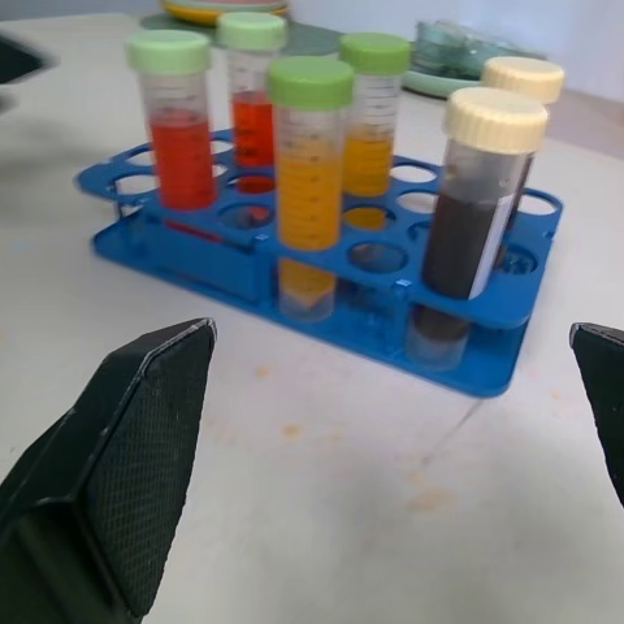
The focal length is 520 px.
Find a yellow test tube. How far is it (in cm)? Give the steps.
Position in the image: (380, 57)
Edges: (375, 33), (375, 195)
Size in pixels = 195 - 33 = 162 px
Physical size ≈ 7.8 cm
Distance = focal length × physical size / size in pixels = 520 × 7.8 / 162 = 25.0 cm
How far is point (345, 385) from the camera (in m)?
0.228
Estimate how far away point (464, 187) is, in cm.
18.7
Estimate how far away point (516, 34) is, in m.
0.639
